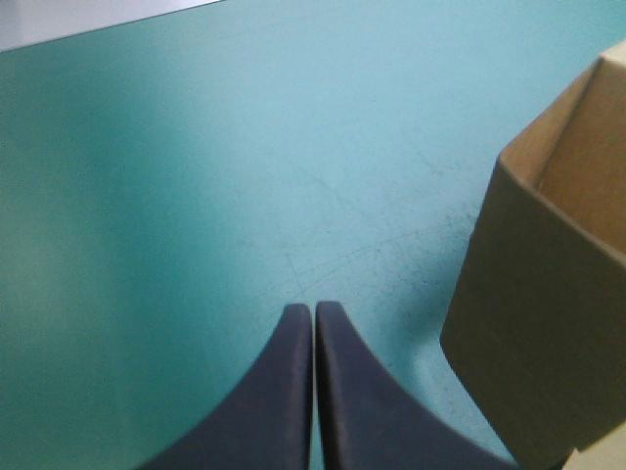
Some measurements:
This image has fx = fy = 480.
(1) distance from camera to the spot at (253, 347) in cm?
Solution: Approximately 38 centimetres.
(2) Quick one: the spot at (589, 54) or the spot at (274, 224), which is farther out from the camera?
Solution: The spot at (589, 54).
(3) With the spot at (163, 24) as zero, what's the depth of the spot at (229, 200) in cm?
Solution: Approximately -9 centimetres.
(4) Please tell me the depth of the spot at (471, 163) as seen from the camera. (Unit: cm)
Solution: Approximately 46 centimetres.
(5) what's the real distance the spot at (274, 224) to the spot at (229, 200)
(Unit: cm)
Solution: Approximately 5 centimetres.
